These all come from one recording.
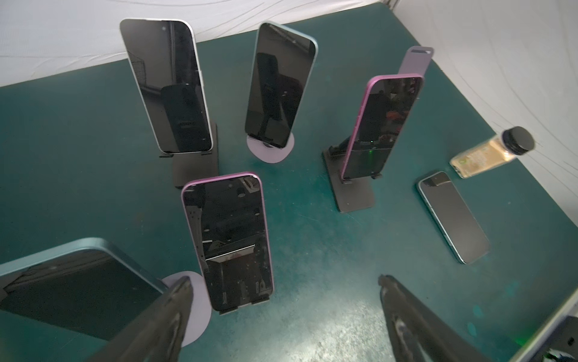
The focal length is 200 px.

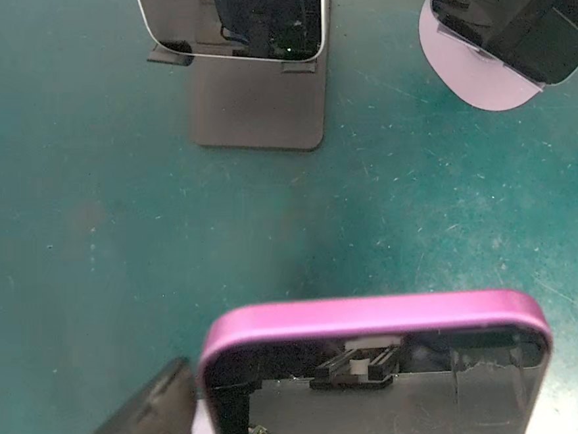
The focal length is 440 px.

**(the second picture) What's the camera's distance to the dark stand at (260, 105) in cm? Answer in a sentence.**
I'd say 24.1 cm.

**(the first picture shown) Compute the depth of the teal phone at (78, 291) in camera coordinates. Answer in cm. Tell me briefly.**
Close to 14.0 cm.

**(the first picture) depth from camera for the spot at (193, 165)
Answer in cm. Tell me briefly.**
About 33.7 cm from the camera.

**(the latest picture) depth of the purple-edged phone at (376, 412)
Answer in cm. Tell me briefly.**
Close to 10.1 cm.

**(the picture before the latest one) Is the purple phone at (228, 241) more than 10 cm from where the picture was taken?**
yes

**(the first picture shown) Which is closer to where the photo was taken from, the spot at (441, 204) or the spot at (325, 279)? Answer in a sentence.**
The closer one is the spot at (325, 279).

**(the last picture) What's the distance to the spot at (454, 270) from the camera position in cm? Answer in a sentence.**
The camera is 23.2 cm from the spot at (454, 270).

